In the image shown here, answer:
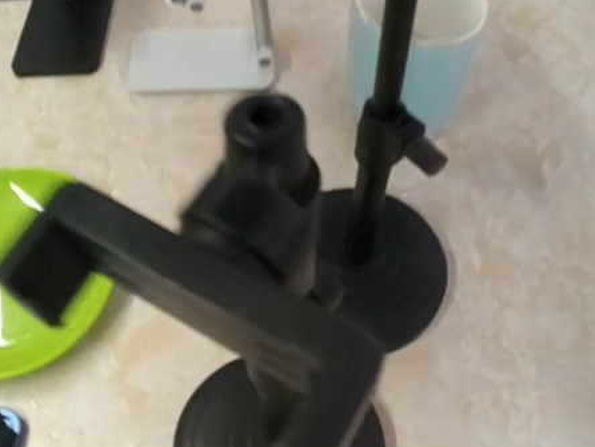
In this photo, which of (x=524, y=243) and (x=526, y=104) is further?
(x=526, y=104)

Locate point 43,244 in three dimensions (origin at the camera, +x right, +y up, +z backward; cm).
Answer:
(-4.7, -0.4, -12.2)

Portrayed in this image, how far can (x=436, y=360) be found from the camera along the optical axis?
39.0 cm

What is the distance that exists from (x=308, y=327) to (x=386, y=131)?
0.190 metres

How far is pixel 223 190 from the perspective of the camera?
4.85 inches

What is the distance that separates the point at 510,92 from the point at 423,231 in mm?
162

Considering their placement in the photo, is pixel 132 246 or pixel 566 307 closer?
pixel 132 246

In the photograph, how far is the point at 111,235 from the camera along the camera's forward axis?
0.391ft

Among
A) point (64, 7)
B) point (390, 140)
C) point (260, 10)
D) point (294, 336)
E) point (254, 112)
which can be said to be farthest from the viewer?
point (64, 7)

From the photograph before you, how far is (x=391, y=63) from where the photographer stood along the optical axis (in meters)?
0.265

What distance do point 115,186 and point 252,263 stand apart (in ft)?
1.152

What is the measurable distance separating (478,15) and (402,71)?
0.160 m

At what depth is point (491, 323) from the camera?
404 mm

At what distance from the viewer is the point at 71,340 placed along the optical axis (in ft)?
1.215

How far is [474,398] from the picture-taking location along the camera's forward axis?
37.8 cm

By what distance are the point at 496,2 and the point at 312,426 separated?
0.544 metres

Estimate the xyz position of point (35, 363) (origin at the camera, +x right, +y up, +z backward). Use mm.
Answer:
(-147, -79, -363)

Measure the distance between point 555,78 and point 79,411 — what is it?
425 mm

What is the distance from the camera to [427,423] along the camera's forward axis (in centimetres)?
36.9

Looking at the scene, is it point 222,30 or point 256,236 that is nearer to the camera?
point 256,236

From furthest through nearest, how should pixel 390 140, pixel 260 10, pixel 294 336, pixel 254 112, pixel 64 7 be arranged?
pixel 64 7
pixel 260 10
pixel 390 140
pixel 254 112
pixel 294 336

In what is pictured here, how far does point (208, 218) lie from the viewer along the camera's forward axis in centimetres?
11.9

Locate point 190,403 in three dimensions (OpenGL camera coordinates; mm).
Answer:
(-58, -98, -359)
